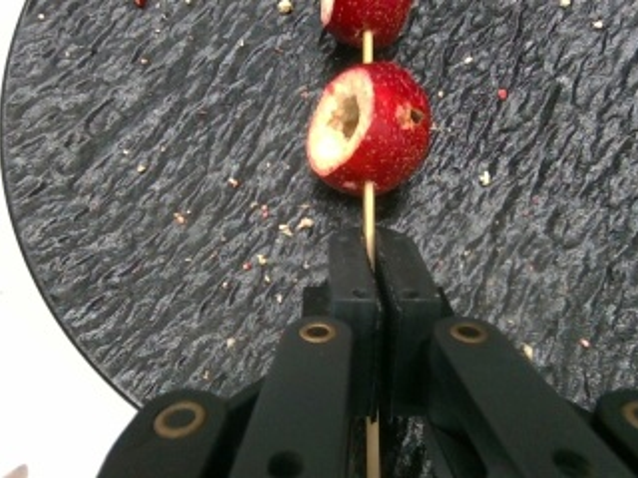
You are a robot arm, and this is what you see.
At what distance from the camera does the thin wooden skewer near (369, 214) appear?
about 9.5 cm
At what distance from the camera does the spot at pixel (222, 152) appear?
about 12.3 cm
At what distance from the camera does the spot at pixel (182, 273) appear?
about 11.2 cm
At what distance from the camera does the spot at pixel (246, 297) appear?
about 11.1 cm
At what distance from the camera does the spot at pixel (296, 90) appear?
about 12.8 cm
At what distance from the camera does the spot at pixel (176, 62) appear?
about 12.8 cm
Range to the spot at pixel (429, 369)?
about 7.3 cm
